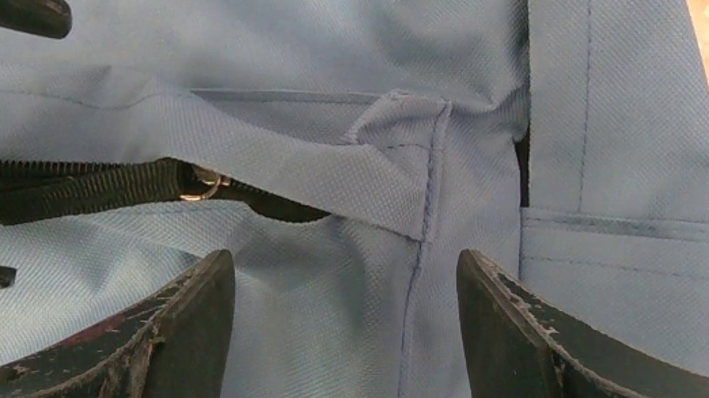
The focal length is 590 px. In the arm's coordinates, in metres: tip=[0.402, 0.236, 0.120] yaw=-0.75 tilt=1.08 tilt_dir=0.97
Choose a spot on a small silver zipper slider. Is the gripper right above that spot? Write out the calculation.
Small silver zipper slider: pixel (211, 179)
Going straight down, the gripper lands at: (352, 266)
Offset right in the image ~ -0.033 m
Offset up in the image ~ 0.021 m
Image right, in the arm's axes = (cos(yaw), sin(yaw)) = (cos(-0.75), sin(-0.75)) = (0.732, -0.682)
Image up, in the arm's axes = (-sin(yaw), cos(yaw)) = (0.682, 0.732)
Move = offset right * image right + offset up * image up = -0.033 * (0.732, -0.682) + 0.021 * (0.682, 0.732) = (-0.010, 0.038) m
New position = tip + move = (0.402, 0.236) + (-0.010, 0.038) = (0.392, 0.274) m
Distance to move = sqrt((-0.010)**2 + 0.038**2) = 0.039 m
Lined up (within 0.02 m)? 0.039 >= 0.02, so no
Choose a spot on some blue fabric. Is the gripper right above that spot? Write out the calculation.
Blue fabric: pixel (295, 52)
Going straight down, the gripper lands at: (352, 266)
Offset right in the image ~ -0.026 m
Offset up in the image ~ 0.072 m
Image right, in the arm's axes = (cos(yaw), sin(yaw)) = (cos(-0.75), sin(-0.75)) = (0.732, -0.682)
Image up, in the arm's axes = (-sin(yaw), cos(yaw)) = (0.682, 0.732)
Move = offset right * image right + offset up * image up = -0.026 * (0.732, -0.682) + 0.072 * (0.682, 0.732) = (0.030, 0.070) m
New position = tip + move = (0.402, 0.236) + (0.030, 0.070) = (0.432, 0.306) m
Distance to move = sqrt(0.030**2 + 0.070**2) = 0.076 m
Lined up (within 0.02 m)? 0.076 >= 0.02, so no
